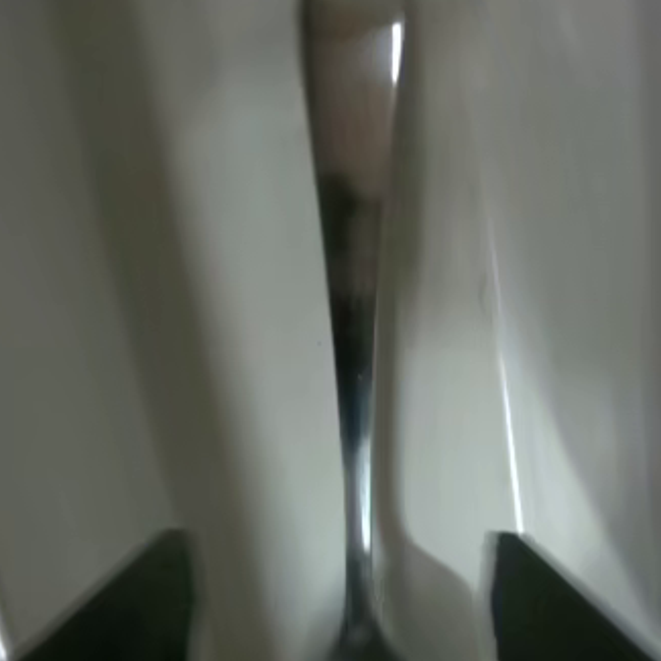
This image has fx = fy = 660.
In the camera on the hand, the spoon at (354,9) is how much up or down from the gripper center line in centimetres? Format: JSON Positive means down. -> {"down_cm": -7.3}
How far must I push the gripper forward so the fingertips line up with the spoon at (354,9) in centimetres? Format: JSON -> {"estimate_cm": 5.7}
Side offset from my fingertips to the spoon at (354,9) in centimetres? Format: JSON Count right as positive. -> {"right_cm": 0.4}
